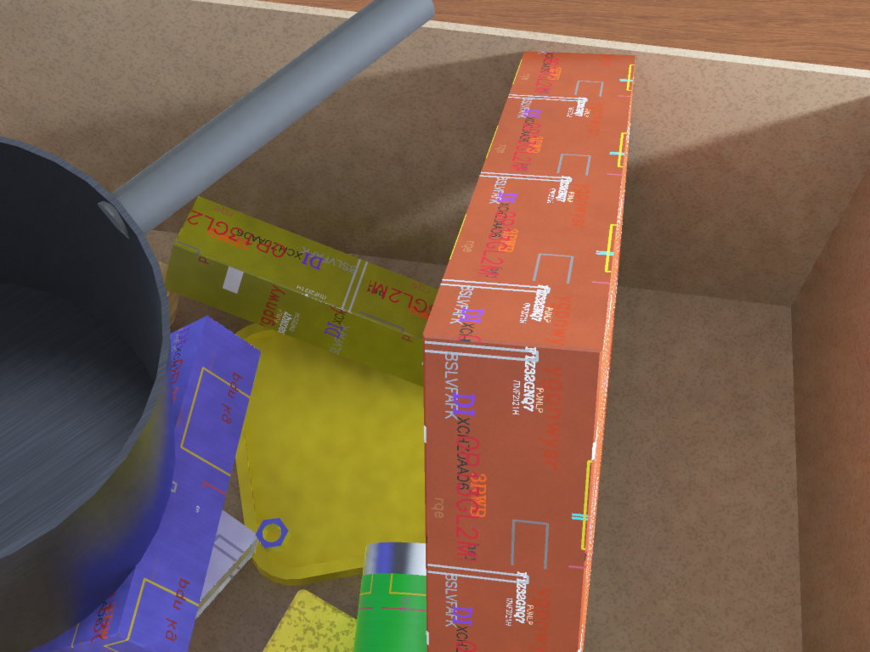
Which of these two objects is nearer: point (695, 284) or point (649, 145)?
point (649, 145)

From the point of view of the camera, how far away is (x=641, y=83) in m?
0.636

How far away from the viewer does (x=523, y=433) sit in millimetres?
395

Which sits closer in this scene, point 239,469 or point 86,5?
point 86,5

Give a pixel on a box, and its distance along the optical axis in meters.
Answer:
(527, 364), 0.381 meters

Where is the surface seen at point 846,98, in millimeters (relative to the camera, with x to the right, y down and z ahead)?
(212, -117, 627)

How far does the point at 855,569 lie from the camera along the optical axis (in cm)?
61.2

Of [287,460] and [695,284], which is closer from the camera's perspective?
[287,460]

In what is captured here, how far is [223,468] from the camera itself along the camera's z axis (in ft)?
1.957

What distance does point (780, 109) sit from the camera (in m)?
0.640

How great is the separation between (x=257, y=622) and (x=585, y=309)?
36.4 centimetres

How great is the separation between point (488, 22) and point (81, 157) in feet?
3.614

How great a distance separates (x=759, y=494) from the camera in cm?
73.1

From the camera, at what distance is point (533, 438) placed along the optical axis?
395 mm

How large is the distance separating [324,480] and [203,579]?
0.164 m

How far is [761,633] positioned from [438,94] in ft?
1.155

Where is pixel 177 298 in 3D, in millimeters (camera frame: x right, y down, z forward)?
(-159, -17, 754)

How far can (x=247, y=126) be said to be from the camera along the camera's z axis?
517 mm
